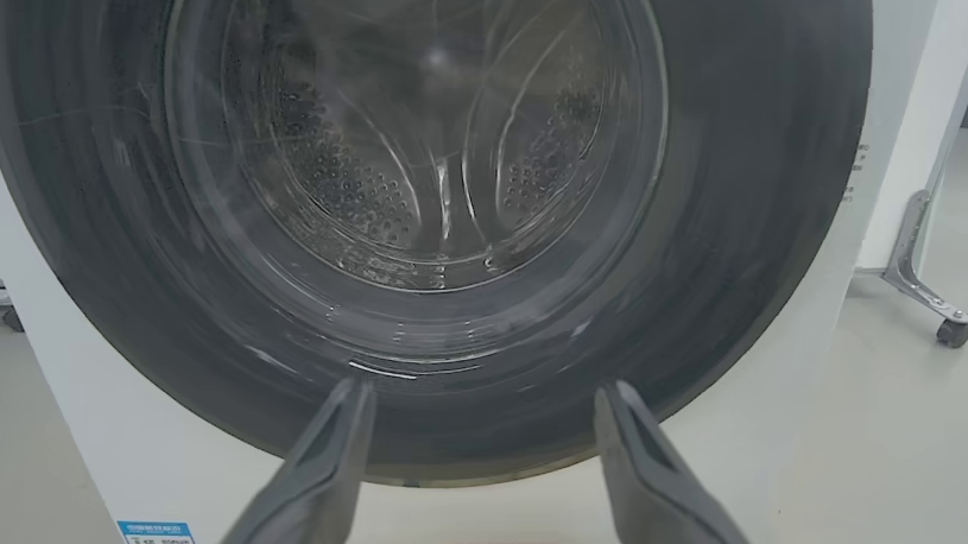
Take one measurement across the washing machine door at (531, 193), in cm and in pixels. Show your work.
Actual span ≈ 47.1 cm
Opposite edges: (11, 193), (840, 193)
Span in pixels = 840 − 11 = 829 px
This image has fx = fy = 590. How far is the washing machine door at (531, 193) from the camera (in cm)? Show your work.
Depth = focal length × actual span / span in pixels = 590 × 47.1 / 829 = 33.5 cm
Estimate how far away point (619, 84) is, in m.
0.355
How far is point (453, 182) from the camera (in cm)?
41.6
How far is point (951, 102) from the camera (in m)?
0.995
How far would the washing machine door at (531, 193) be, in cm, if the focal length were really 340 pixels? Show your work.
Depth = focal length × actual span / span in pixels = 340 × 47.1 / 829 = 19.3 cm
